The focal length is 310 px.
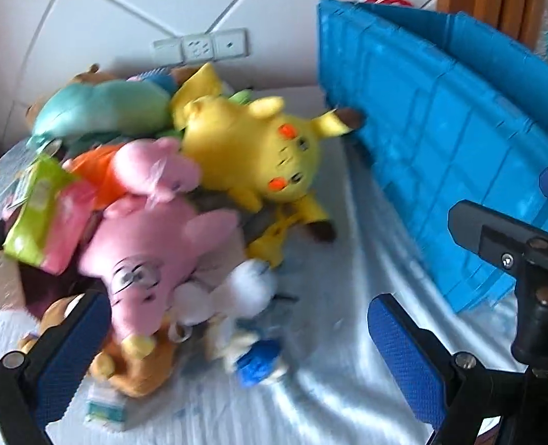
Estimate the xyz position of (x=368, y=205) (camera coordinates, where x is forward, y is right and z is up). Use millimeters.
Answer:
(549, 172, 28)

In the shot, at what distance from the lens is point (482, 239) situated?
0.318ft

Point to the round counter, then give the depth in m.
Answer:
(289,436), 0.315 m

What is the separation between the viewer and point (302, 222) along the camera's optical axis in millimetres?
519

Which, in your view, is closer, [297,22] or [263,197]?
[263,197]

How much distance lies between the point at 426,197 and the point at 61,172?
46.8cm

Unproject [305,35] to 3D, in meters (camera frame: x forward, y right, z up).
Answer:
(0.776, 0.103, 0.527)

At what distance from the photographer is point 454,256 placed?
1.085 feet

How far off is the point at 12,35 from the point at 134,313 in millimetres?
867

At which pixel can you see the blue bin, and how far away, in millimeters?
(467,166), 279 millimeters

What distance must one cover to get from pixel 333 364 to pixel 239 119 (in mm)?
358

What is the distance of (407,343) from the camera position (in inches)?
3.42

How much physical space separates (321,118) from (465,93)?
257 millimetres

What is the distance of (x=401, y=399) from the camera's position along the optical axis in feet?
1.11

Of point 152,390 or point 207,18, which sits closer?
point 152,390

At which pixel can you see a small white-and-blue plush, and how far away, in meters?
[258, 361], 0.337 meters

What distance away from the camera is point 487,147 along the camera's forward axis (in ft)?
0.80

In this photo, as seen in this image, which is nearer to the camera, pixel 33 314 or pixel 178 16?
pixel 33 314

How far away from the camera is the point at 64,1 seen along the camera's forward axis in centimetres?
51.8

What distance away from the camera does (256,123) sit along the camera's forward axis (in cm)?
43.4
